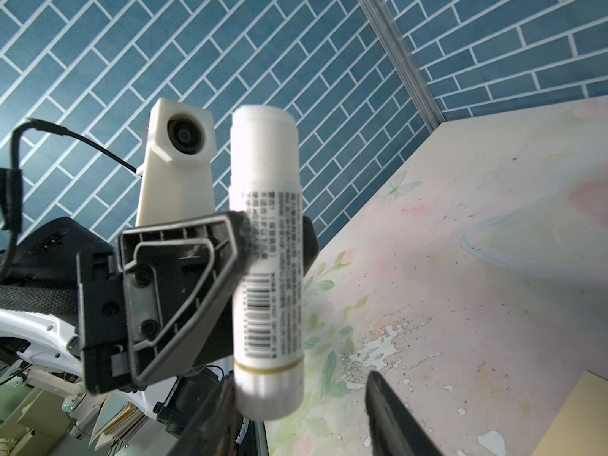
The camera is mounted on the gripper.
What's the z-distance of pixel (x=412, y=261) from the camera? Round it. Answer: 0.44 meters
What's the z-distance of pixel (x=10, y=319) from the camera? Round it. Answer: 0.24 meters
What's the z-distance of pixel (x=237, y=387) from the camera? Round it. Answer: 0.08 meters
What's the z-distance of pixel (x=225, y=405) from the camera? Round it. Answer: 0.08 meters
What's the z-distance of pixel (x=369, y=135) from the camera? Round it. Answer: 0.70 meters
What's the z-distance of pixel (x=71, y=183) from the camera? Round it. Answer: 0.54 meters
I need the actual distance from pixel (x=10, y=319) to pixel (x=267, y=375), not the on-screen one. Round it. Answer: 0.32 meters
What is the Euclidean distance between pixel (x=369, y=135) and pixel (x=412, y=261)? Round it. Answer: 0.39 meters
